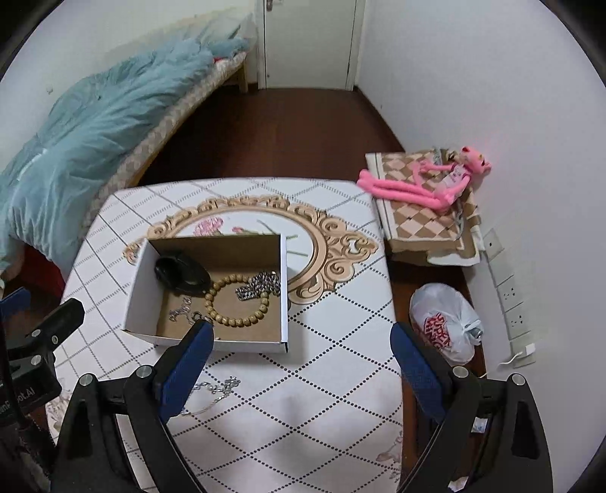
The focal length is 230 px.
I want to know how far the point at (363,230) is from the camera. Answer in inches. I'd say 14.0 inches.
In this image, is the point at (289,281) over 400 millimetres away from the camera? no
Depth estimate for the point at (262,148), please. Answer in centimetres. It's roughly 124.0 centimetres from the lens.
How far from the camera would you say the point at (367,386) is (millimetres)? 237 millimetres from the camera.
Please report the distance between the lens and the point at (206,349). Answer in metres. Estimated at 0.096 metres.
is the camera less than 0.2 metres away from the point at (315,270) no
